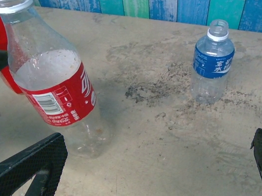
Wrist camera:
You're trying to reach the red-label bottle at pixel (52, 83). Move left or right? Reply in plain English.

For alignment with the red-label bottle at pixel (52, 83), the direction of travel is left.

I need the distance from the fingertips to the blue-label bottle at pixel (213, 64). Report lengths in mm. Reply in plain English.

Straight-line range from the fingertips to the blue-label bottle at pixel (213, 64): 233 mm.

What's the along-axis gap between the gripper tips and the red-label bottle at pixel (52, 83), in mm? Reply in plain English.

Counting only the direction the gripper points, the red-label bottle at pixel (52, 83) is ahead of the jaw tips by 96 mm.

